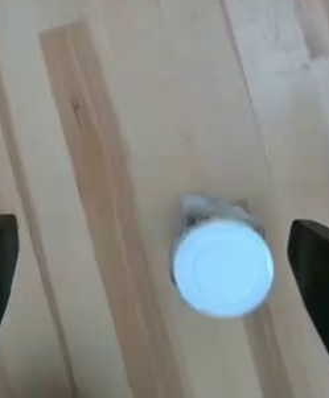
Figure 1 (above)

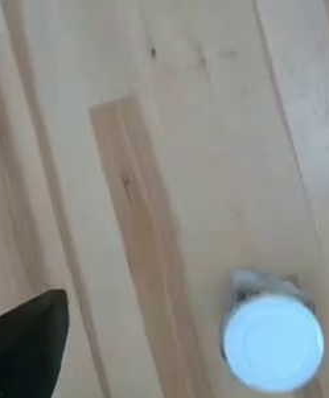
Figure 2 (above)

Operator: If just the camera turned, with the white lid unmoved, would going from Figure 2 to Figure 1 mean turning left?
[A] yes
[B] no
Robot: [B]
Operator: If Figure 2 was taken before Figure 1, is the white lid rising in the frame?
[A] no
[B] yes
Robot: [B]
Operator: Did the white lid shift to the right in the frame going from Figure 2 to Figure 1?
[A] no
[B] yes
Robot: [A]
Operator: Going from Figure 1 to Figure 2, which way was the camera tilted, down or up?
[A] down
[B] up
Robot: [B]
